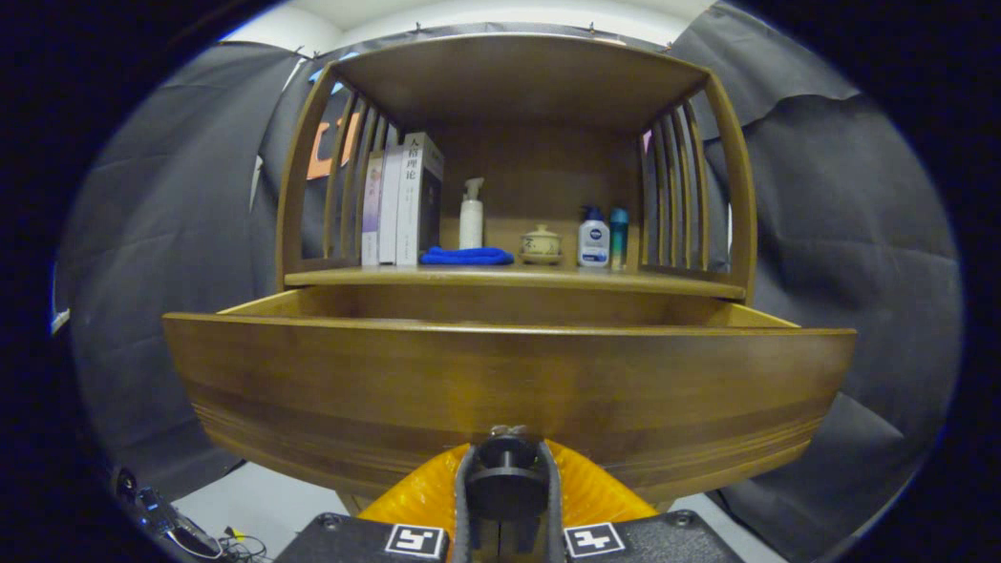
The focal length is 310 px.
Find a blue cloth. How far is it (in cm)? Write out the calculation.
Position in the image: (484, 255)
Edges: (422, 255), (512, 256)
Size in the image = √((512 − 422)² + (256 − 255)²) = 90 px
Real size ≈ 14.5 cm
Depth = focal length × real size / size in the image = 310 × 14.5 / 90 = 49.9 cm
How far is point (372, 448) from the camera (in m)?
0.144
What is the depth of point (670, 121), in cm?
36.4
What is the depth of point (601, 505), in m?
0.080
